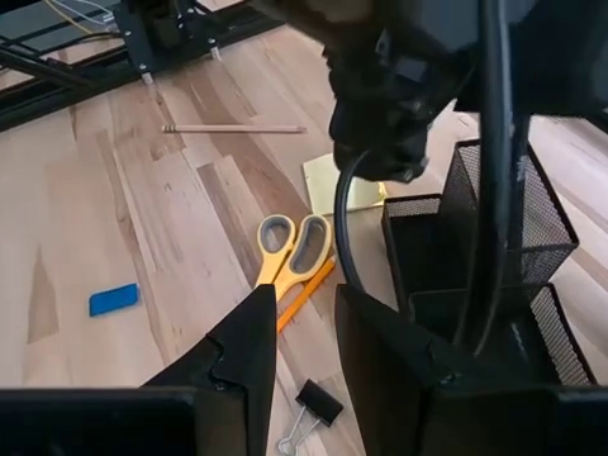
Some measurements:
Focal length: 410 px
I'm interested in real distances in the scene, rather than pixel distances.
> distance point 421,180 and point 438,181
About 1.8cm
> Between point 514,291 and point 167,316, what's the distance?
About 28.6cm
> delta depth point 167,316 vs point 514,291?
About 5.6cm
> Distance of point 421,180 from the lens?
About 43.5cm
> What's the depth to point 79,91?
About 55.8cm
